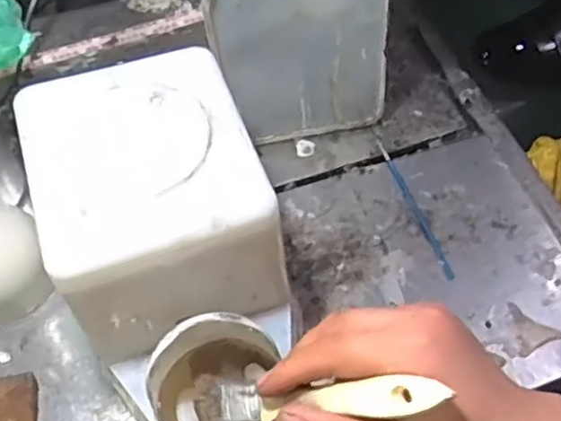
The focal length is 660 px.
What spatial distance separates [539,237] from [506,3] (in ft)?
1.246

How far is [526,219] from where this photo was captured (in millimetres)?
547

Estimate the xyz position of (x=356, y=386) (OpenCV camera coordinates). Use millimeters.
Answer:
(36, 83, 303)

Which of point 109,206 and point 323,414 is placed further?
point 109,206

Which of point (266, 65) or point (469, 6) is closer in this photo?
point (266, 65)

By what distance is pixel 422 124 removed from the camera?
0.618 meters

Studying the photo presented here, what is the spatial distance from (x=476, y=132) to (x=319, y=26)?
19.3cm

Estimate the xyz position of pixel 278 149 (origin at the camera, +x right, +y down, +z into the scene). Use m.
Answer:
(-0.001, -0.055, 0.609)

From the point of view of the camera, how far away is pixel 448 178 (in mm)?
579

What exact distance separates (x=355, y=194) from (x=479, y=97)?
0.179 m

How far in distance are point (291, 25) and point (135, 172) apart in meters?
0.206

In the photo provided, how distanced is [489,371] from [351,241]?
0.240m

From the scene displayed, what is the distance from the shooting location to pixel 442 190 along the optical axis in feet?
1.874

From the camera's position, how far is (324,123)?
611 mm

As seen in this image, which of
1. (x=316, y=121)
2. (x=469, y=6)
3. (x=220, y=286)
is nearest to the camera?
(x=220, y=286)

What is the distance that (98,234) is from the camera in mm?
373

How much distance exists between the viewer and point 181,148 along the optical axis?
0.400 m

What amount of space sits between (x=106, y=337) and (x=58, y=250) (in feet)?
0.254

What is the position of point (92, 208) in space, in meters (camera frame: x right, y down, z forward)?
(-0.103, 0.000, 0.379)

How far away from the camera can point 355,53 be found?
21.89 inches

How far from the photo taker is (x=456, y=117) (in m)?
0.624

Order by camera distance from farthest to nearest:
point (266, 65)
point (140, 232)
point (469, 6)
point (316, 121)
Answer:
point (469, 6) → point (316, 121) → point (266, 65) → point (140, 232)

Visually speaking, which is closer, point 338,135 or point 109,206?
point 109,206
